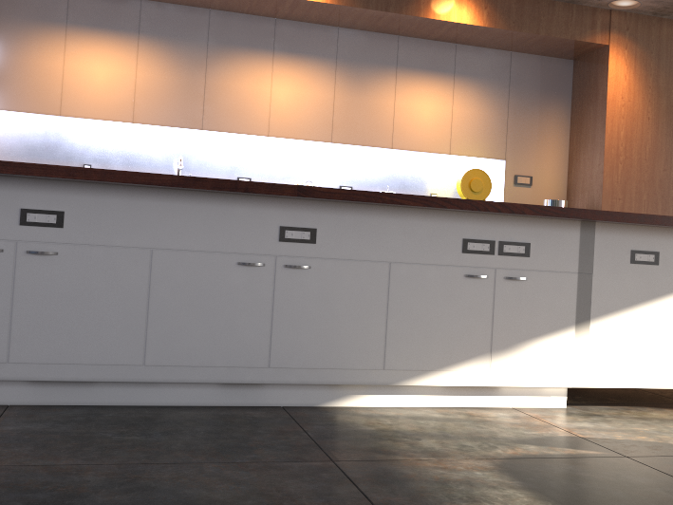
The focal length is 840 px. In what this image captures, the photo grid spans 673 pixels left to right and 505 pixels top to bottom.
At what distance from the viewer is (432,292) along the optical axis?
3.82 metres

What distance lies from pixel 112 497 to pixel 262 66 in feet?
14.8

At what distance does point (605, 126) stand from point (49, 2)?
416 cm

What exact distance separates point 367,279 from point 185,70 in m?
3.08

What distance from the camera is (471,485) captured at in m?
2.54

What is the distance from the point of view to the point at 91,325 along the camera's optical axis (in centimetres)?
348

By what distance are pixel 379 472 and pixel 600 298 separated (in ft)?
6.06

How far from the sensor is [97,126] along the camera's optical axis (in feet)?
20.6

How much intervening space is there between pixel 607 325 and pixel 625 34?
3265 mm

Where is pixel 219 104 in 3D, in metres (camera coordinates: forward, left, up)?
(6.23, 0.86, 1.09)

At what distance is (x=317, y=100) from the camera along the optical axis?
641 centimetres

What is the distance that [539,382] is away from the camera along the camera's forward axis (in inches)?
156

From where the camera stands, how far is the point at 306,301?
12.1 feet

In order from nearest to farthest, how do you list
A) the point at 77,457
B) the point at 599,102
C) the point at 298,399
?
the point at 77,457 → the point at 298,399 → the point at 599,102

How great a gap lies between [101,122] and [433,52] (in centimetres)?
260

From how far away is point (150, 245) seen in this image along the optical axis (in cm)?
353

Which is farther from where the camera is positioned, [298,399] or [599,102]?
[599,102]

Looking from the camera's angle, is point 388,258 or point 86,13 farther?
point 86,13

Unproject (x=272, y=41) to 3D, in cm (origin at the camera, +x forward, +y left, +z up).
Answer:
(632, 48, 159)

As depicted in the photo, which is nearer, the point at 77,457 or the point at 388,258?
the point at 77,457

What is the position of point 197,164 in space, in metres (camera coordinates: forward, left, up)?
(6.44, 1.05, 0.67)

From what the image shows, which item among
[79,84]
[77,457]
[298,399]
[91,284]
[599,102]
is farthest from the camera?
[599,102]

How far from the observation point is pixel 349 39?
646cm
